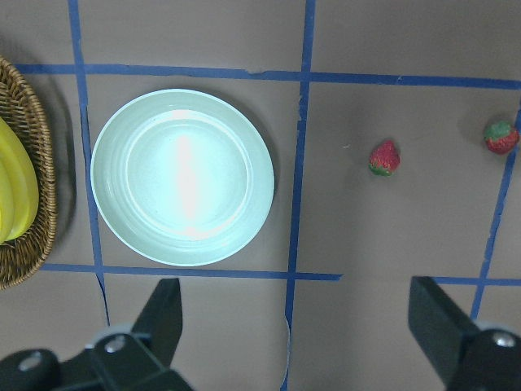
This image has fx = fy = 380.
Should the gripper move right or left so that it ends up farther from the plate seen at (181, 169)?
=> right
If the gripper stays perfectly still, does the strawberry seen at (384, 160) have to move to the right to line up with it? Answer yes or no.
=> no
As seen in this image, should the gripper go up or down to move away from the plate seen at (181, 169)?
=> down
